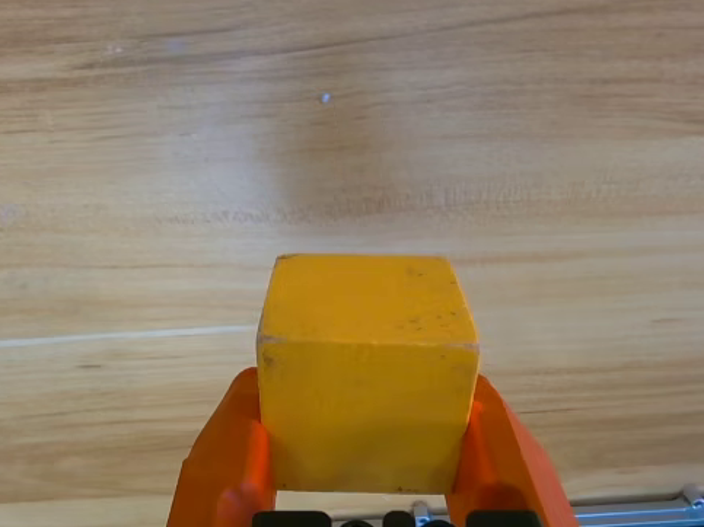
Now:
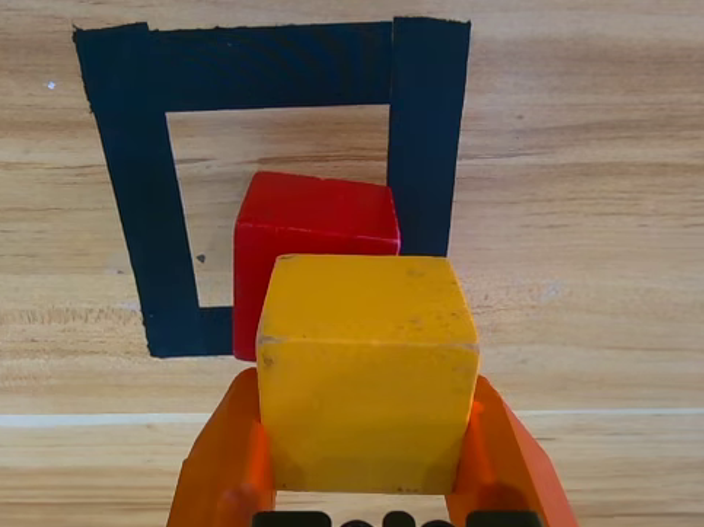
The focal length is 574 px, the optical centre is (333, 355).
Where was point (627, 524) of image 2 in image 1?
hidden
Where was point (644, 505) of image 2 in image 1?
hidden
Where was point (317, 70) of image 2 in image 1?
out of view
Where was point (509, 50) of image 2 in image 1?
out of view
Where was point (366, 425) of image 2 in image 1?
moved
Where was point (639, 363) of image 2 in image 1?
[133, 282]
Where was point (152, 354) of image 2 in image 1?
out of view
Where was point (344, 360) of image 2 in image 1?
moved
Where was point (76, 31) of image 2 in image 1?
out of view
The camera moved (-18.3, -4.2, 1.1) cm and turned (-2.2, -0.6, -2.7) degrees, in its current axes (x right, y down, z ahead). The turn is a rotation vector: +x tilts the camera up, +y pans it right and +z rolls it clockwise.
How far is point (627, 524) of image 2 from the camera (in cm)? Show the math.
In image 1: hidden, so can't triangulate
Depth ≈ 25.7 cm
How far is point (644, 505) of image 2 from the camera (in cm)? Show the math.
In image 1: hidden, so can't triangulate
Depth ≈ 24.9 cm
